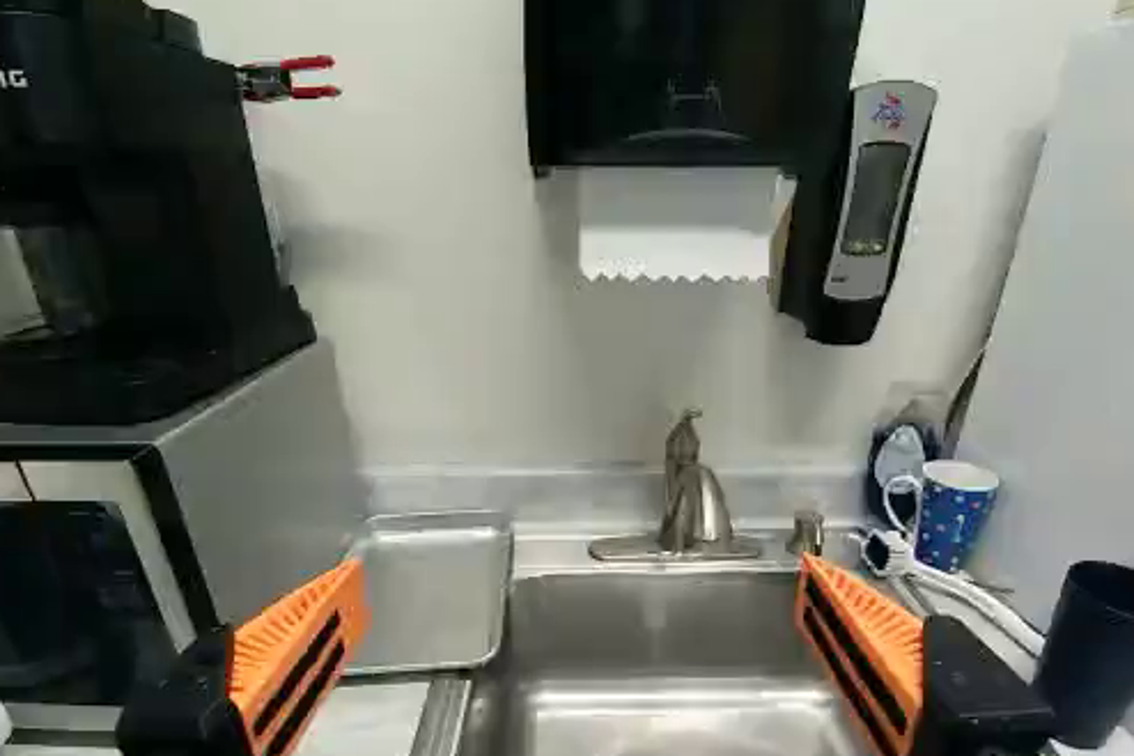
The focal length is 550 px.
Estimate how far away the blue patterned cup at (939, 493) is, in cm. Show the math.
Real span ≈ 12.8 cm
Opposite edges: (913, 547), (955, 463)
Span in the image = sqrt((955 - 913)^2 + (547 - 463)^2) = 94 px
Distance = focal length * real span / span in the image = 550 * 12.8 / 94 = 74.9 cm
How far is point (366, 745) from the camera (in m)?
0.55
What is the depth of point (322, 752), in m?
0.54
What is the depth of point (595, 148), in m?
0.50
